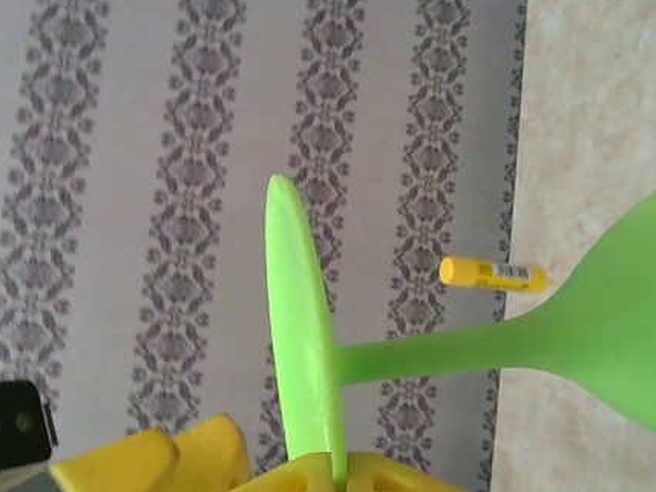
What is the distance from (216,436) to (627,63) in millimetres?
463

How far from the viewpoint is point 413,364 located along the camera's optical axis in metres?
0.12

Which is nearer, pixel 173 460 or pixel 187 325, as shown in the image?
pixel 173 460

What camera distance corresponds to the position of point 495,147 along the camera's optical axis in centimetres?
73.7

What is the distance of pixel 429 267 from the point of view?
702 mm

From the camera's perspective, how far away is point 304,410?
0.428ft

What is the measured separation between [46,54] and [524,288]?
1.701ft

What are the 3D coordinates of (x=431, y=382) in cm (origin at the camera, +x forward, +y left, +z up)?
(69.4, -12.0, -15.8)

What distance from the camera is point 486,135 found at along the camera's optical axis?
733 mm

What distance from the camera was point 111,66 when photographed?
1.995 feet

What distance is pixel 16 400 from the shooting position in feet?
0.90

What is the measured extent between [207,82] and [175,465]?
495 mm

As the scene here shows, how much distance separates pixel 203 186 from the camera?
629 millimetres

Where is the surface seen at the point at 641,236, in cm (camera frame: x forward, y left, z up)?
(12.5, -6.5, 0.2)

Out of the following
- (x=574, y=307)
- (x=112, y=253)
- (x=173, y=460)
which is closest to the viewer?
(x=574, y=307)

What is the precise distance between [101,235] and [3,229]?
8.8 centimetres

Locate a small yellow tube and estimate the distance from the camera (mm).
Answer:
(494, 275), 567 mm

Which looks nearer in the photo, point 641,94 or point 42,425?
point 42,425
